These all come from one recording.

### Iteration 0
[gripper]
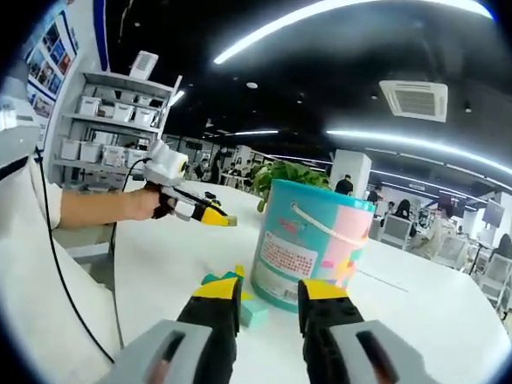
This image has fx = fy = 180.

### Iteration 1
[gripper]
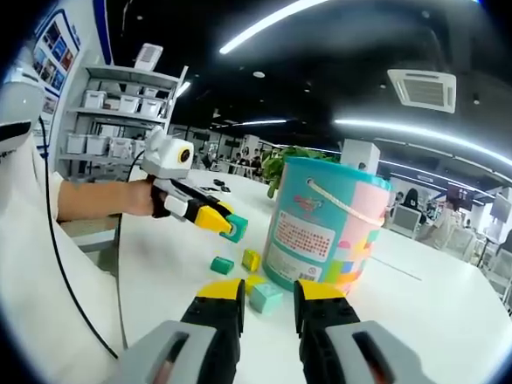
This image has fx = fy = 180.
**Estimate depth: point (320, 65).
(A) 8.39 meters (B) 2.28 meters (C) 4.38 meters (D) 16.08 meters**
(B)

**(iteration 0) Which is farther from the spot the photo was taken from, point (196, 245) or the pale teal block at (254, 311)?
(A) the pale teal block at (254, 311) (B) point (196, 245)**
(B)

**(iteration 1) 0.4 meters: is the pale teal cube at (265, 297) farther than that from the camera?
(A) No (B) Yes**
(A)

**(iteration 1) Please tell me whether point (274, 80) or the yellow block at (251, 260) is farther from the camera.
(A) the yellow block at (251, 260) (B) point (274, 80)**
(B)

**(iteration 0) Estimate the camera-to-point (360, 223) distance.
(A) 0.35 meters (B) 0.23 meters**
(B)

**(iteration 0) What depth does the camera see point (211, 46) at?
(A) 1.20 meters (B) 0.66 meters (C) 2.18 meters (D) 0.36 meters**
(C)

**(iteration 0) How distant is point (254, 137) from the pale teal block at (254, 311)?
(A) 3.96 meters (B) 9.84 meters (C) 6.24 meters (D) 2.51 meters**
(C)

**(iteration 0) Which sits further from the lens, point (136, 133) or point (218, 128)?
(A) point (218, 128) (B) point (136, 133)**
(A)

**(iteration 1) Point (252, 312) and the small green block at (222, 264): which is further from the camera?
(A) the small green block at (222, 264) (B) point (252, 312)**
(A)

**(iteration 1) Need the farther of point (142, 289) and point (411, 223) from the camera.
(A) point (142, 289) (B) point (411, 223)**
(B)

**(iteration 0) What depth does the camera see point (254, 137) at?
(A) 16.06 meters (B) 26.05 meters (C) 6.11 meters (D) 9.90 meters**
(C)

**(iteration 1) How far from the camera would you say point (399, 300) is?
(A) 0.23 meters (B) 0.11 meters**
(A)

